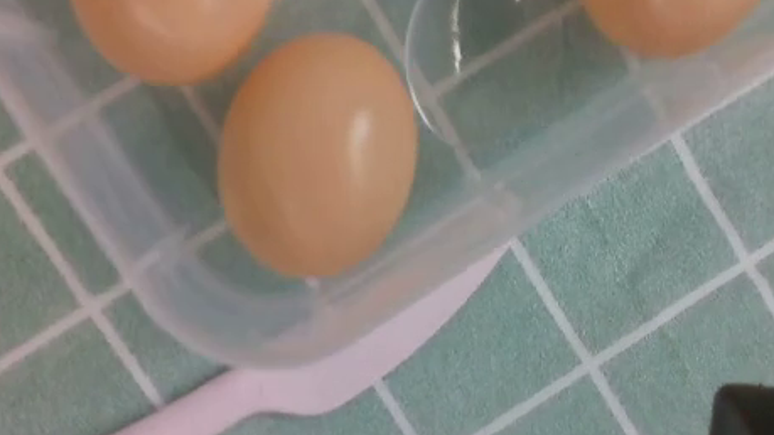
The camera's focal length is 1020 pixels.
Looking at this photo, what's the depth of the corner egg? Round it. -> Roughly 0.20 meters.
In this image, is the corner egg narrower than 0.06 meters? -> Yes.
